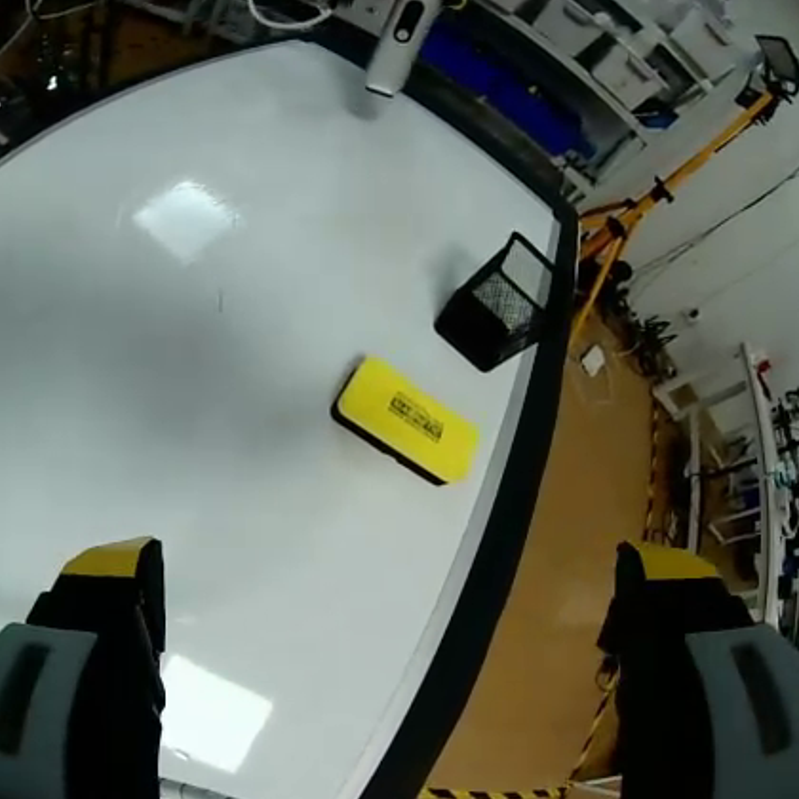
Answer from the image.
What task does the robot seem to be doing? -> Probably reaching to pick up the whiteboard eraser.
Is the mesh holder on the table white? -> No, it's black.
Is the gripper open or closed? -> The gripper is open, with its two fingers wide apart.
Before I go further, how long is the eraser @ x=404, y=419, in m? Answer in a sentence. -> I'd say 0.112 metres.
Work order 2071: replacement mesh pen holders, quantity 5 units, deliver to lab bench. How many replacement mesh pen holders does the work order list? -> The work order lists 5 units.
